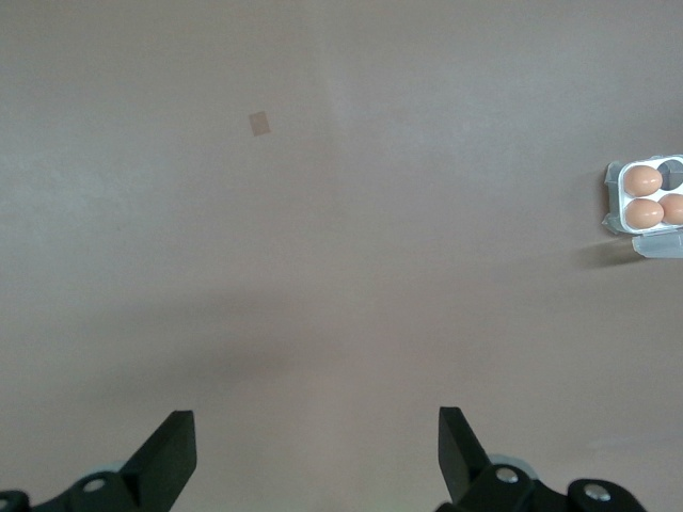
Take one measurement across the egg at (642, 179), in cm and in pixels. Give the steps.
Real span ≈ 3.9 cm
Edges: (642, 165), (642, 195)
Apparent span = 195 - 165 = 30 px
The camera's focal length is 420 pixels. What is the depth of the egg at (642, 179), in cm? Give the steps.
Distance = focal length * real span / apparent span = 420 * 3.9 / 30 = 54.6 cm
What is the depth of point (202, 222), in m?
0.58
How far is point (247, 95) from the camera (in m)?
0.56
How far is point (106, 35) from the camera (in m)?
0.54
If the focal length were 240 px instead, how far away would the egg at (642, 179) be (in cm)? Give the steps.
Distance = focal length * real span / apparent span = 240 * 3.9 / 30 = 31.2 cm
